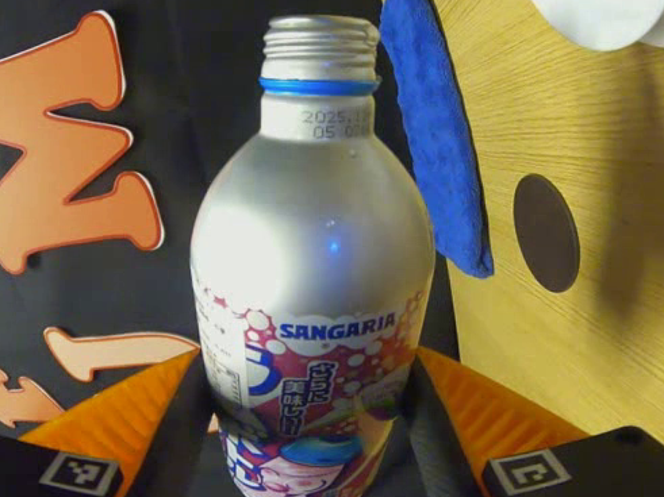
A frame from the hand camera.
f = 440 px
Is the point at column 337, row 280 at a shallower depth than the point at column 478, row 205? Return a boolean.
True
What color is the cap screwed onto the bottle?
There's no cap on it; the threads are bare.
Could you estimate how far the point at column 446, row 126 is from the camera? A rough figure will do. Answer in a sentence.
The estimated depth of the point at column 446, row 126 from the camera is 38 cm.
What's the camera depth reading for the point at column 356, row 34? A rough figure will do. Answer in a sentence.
Relative to the camera, the point at column 356, row 34 sits at a depth of 8 cm.
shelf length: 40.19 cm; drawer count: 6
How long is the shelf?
The shelf is 40.19 cm long.
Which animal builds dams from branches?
The beaver.
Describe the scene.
A silver metal Sangaria bottle with a colorful label stands between two orange and black gripper fingers. To its left are orange letter-like shapes on a black surface. To its right are a blue cloth-like item and a light wood-grain surface with a dark round piece and part of something white on it.
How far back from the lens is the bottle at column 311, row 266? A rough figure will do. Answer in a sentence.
The bottle at column 311, row 266 is at a depth of 9 cm.
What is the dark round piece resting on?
The light wood-grain surface.
